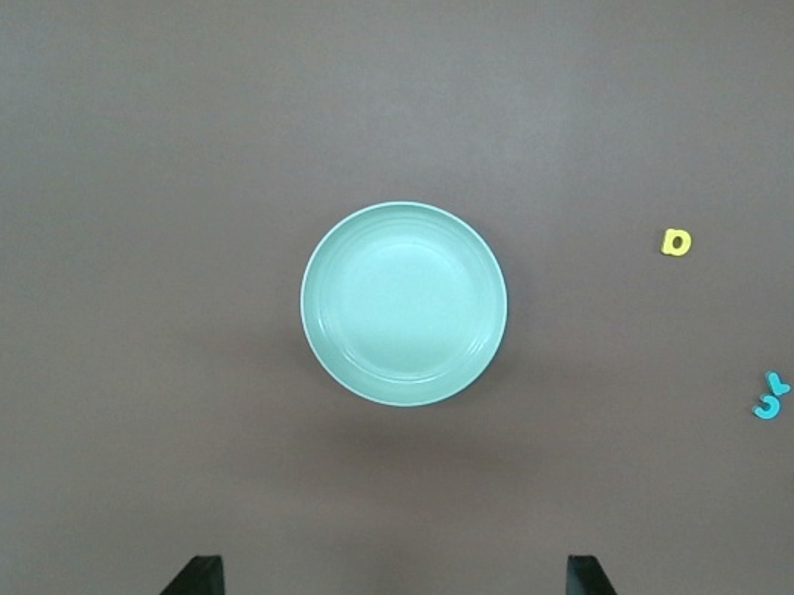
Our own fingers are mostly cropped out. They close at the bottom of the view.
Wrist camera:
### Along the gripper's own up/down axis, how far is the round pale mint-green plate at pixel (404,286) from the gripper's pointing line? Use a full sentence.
The up/down move of the end effector in its own frame that lines it up with the round pale mint-green plate is 0.088 m up.

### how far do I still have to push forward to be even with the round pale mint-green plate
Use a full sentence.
Only counting the approach direction, the round pale mint-green plate is forward of the fingertip plane by 0.412 m.

